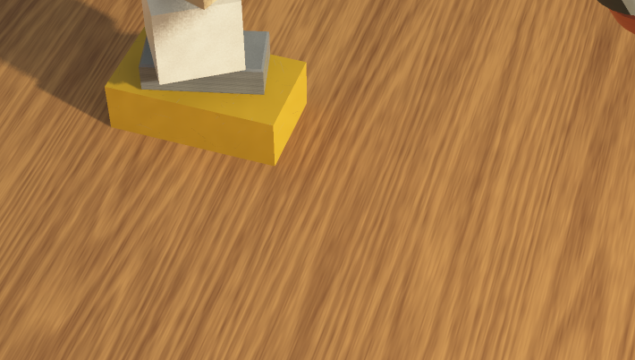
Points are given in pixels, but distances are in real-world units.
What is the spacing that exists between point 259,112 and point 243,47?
0.037 m

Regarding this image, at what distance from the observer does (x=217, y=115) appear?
0.706 meters

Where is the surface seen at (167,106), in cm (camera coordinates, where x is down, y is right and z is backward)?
(-3.9, -7.9, -71.3)

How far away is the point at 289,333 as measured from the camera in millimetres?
641

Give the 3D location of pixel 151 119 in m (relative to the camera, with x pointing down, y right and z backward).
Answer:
(-0.032, -0.089, -0.725)

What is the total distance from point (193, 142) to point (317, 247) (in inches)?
3.87

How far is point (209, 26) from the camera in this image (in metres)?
0.674

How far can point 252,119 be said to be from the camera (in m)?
0.700

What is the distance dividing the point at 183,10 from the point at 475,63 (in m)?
0.193

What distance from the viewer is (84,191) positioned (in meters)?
0.707

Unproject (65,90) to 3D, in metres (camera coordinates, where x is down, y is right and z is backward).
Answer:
(-0.050, -0.142, -0.761)

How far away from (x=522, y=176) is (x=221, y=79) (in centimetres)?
16.6

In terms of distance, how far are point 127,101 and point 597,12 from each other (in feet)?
0.940

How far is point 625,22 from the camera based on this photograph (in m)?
0.476

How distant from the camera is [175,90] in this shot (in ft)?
2.342

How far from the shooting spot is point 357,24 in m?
0.799

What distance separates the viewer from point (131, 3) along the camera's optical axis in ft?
2.674
